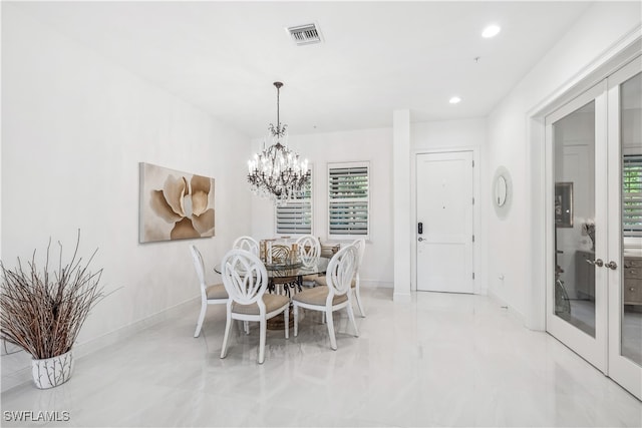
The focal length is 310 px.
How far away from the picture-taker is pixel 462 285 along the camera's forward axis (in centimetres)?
496

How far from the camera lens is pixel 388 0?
7.28ft

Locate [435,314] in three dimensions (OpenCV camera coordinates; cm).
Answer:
(146, 128, 391)

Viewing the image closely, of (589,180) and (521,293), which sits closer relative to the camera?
(589,180)

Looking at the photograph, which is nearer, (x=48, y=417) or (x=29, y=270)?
(x=48, y=417)

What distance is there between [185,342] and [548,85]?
433 cm

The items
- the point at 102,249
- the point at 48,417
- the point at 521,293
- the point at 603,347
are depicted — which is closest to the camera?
the point at 48,417

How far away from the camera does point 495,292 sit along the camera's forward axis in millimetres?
4477

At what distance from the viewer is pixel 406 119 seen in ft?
14.7

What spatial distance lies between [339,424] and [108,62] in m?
3.73

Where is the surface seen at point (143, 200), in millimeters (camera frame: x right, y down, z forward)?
(-1962, -145, 3398)

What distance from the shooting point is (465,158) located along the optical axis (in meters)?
4.96

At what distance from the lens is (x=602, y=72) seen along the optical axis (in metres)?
2.28

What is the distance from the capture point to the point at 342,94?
13.0 ft

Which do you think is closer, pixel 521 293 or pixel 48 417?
pixel 48 417

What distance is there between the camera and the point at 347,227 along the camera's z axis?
18.2ft

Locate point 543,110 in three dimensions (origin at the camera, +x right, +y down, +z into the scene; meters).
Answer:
(2.24, -1.04, 3.09)

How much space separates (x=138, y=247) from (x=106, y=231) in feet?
1.42

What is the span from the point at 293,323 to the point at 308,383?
1.27 metres

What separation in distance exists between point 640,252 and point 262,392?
279 centimetres

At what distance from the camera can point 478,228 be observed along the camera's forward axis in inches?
192

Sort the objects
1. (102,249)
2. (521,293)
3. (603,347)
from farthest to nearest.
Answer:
(521,293)
(102,249)
(603,347)

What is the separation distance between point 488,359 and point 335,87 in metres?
3.26
